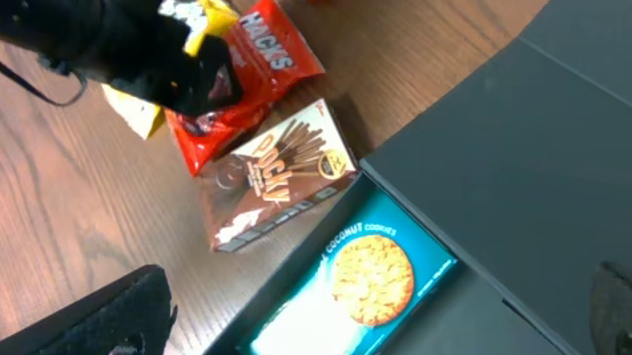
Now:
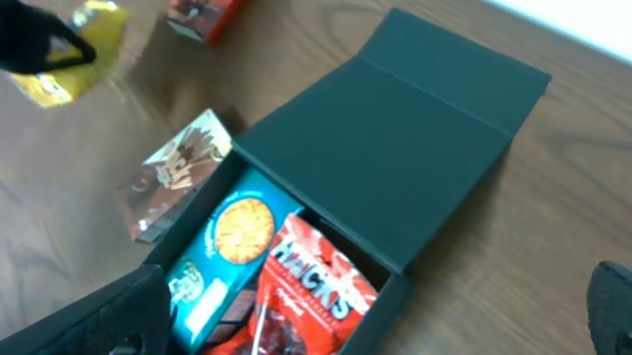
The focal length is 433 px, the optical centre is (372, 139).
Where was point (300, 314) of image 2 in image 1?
out of view
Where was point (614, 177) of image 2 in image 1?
out of view
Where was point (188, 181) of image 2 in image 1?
[285, 194]
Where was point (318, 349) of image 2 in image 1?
out of view
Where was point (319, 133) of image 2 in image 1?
[484, 158]
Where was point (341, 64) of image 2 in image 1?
[494, 47]
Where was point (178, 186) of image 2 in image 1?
[273, 199]
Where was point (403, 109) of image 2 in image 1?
[598, 129]
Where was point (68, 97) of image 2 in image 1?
hidden
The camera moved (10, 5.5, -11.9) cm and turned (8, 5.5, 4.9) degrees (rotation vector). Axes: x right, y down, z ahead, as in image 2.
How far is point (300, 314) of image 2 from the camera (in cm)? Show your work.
Same point in image 1: out of view, so can't triangulate
Depth ≈ 36.4 cm
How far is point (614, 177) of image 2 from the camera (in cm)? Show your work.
Same point in image 1: out of view, so can't triangulate
Depth ≈ 38.3 cm
